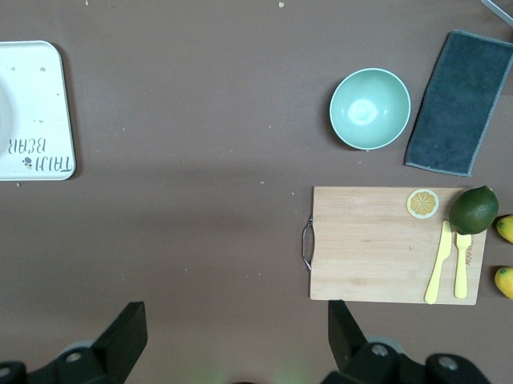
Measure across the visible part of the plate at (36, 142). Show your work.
True size ≈ 26.8 cm
Edge pixels: (37, 41), (37, 179)
Apparent size = 179 − 41 = 138 px
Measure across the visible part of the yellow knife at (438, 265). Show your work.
True size ≈ 16.4 cm
Edge pixels: (430, 303), (449, 224)
Apparent size = √((449 − 430)² + (303 − 224)²) = 81 px
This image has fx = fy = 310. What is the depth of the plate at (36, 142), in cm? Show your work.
Depth = focal length × true size ÷ apparent size = 310 × 26.8 ÷ 138 = 60.2 cm
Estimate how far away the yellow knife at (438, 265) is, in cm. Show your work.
Depth = focal length × true size ÷ apparent size = 310 × 16.4 ÷ 81 = 62.8 cm
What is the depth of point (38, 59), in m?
0.589
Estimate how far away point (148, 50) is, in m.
0.574
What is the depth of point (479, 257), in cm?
59.2
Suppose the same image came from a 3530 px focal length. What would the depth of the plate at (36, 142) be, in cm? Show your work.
Depth = focal length × true size ÷ apparent size = 3530 × 26.8 ÷ 138 = 685.5 cm
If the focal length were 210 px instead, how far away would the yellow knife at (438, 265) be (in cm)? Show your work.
Depth = focal length × true size ÷ apparent size = 210 × 16.4 ÷ 81 = 42.5 cm
